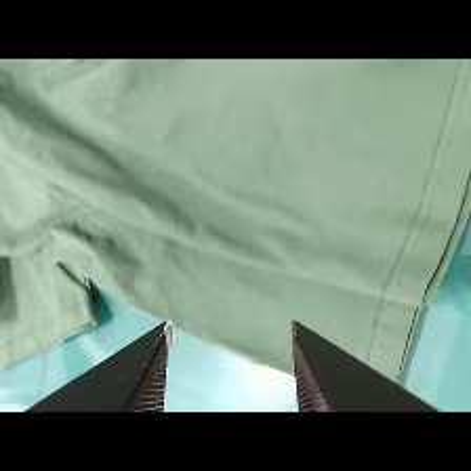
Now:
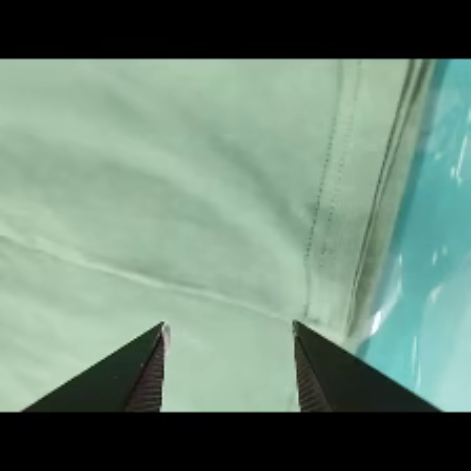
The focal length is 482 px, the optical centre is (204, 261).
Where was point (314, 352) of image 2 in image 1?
on the gripper
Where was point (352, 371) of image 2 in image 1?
on the gripper
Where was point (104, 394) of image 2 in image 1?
on the gripper
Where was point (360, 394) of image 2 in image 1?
on the gripper
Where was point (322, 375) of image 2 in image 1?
on the gripper
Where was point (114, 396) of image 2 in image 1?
on the gripper
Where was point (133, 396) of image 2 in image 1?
on the gripper
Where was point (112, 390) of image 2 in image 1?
on the gripper
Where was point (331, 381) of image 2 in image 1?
on the gripper
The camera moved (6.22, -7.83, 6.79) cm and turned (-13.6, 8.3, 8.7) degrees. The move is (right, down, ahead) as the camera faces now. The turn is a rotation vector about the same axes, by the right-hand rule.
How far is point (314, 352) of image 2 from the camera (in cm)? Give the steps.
Match in image 1: it moves with the camera, so can't triangulate
Depth ≈ 13.9 cm
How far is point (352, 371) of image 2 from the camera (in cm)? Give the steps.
Match in image 1: it moves with the camera, so can't triangulate
Depth ≈ 12.4 cm
